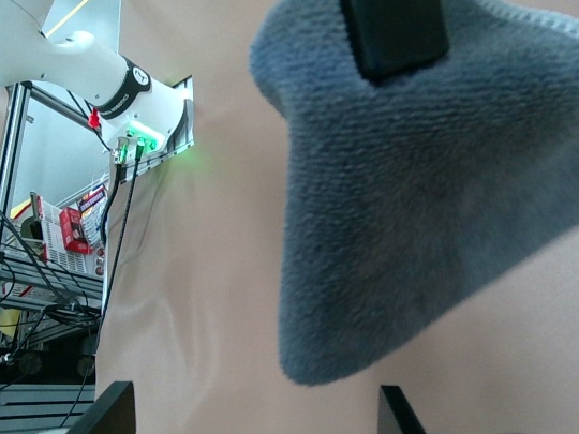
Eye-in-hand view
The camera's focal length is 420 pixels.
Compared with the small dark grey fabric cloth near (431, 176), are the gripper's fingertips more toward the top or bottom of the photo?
Bottom.

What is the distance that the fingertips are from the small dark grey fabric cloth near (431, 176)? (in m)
0.108 metres.

